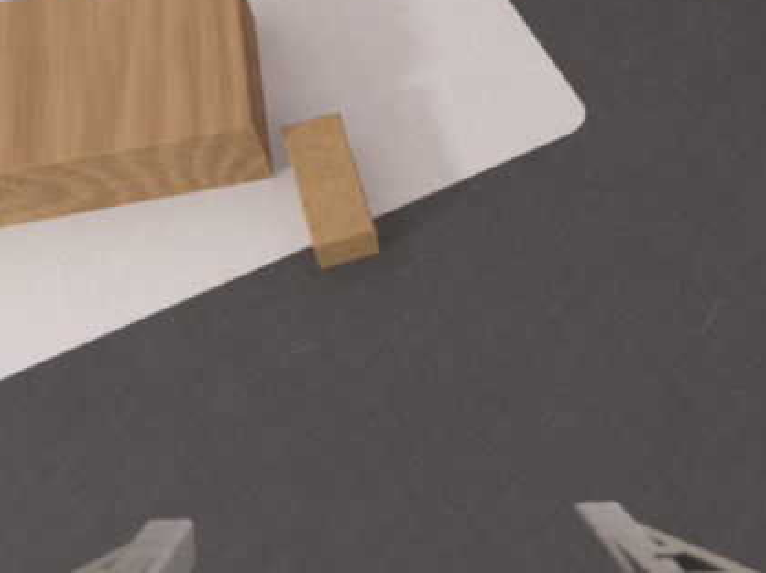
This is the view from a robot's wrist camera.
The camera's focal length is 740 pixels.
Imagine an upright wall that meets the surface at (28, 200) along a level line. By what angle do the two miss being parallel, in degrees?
0°.
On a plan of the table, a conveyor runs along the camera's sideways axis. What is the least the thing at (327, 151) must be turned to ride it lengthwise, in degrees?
75°.
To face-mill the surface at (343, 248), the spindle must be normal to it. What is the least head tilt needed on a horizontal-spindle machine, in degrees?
1°.
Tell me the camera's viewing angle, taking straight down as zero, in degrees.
23°.
